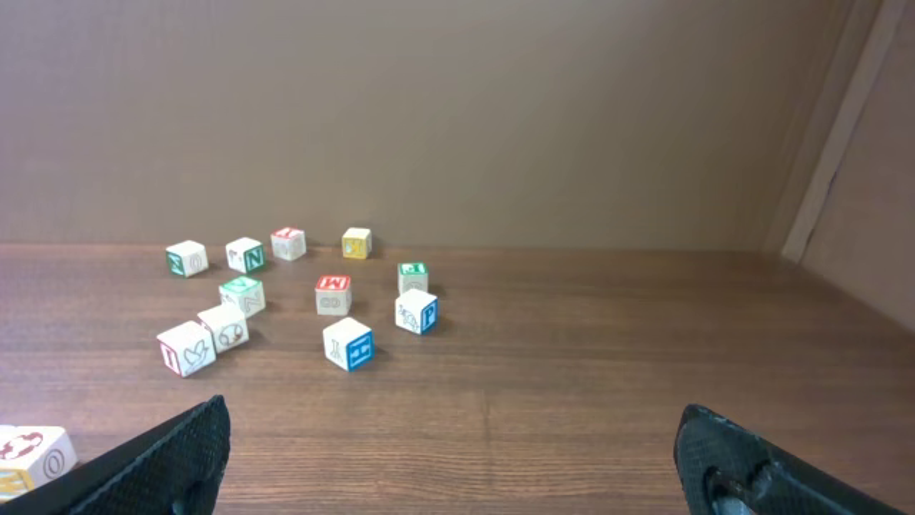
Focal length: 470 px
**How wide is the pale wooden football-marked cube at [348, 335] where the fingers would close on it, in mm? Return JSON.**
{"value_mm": 46}

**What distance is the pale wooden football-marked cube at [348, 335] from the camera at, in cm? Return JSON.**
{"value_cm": 39.6}

